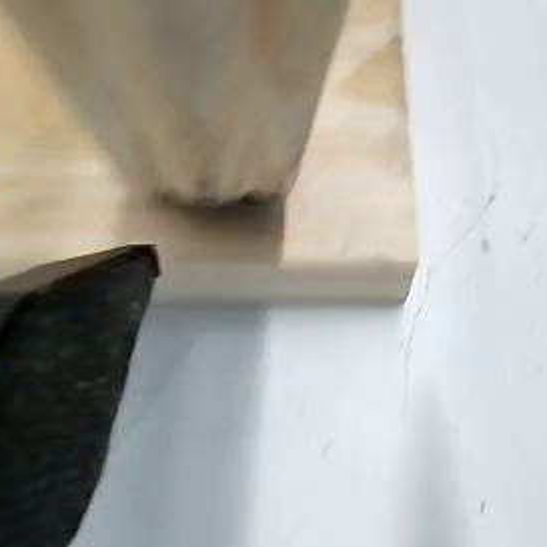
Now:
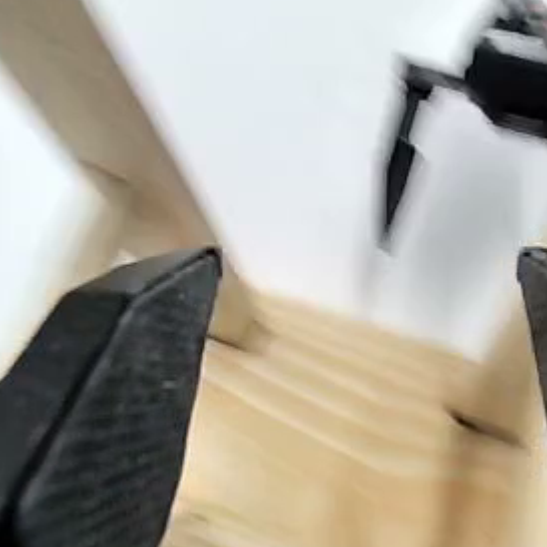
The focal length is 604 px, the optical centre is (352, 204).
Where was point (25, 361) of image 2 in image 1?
on the gripper
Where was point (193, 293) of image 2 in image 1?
on the gripper
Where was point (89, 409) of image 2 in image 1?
on the gripper
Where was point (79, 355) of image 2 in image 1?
on the gripper
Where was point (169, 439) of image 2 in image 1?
on the gripper
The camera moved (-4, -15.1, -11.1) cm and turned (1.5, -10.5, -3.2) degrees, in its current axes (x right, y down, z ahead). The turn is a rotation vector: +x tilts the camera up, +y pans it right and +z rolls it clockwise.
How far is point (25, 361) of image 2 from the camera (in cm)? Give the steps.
Same point in image 1: it moves with the camera, so can't triangulate
Depth by eye ≈ 6.3 cm
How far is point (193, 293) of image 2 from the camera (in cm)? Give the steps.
Same point in image 1: it moves with the camera, so can't triangulate
Depth by eye ≈ 9.0 cm
